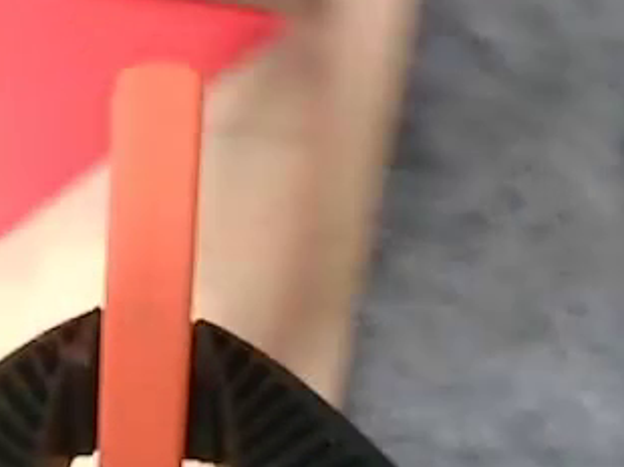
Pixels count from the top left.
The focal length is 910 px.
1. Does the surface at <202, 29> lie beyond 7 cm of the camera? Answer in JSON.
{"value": true}
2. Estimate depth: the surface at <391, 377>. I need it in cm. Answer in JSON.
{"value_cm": 15.5}
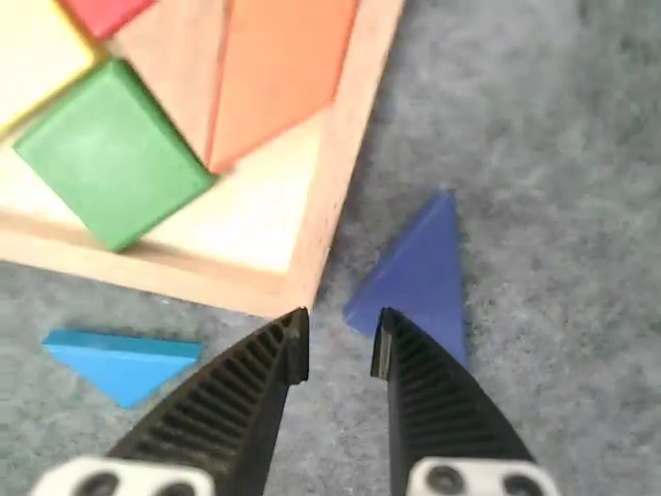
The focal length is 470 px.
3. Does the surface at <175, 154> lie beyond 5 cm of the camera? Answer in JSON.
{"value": true}
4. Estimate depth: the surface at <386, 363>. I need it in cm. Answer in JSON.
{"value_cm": 11.0}
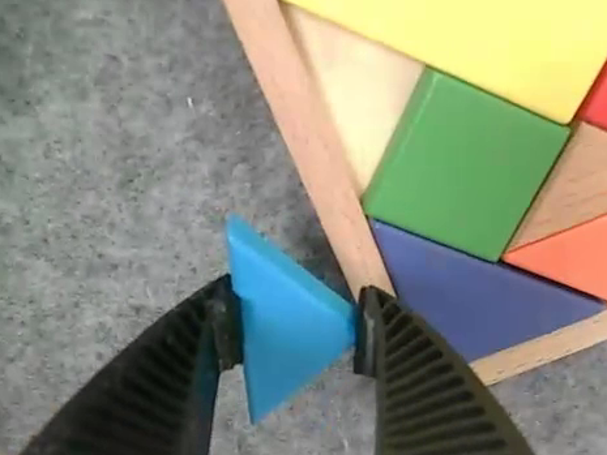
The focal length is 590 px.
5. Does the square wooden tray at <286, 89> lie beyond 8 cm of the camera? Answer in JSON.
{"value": true}
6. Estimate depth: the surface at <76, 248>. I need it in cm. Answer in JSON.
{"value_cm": 14.3}
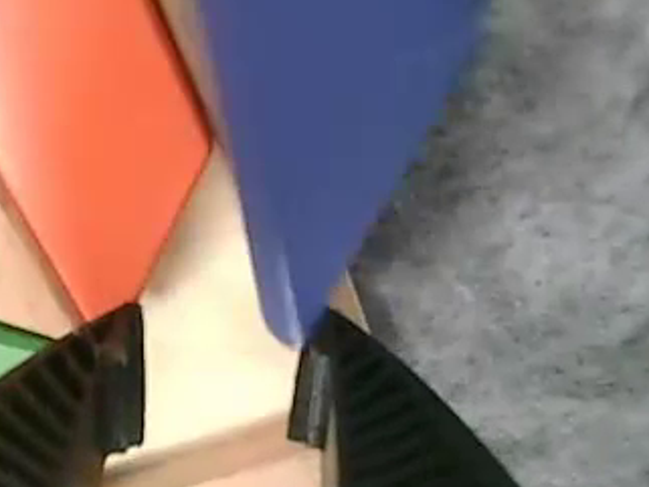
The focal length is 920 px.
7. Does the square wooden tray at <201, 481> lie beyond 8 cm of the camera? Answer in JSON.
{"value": true}
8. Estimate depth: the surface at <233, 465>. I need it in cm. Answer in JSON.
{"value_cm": 14.1}
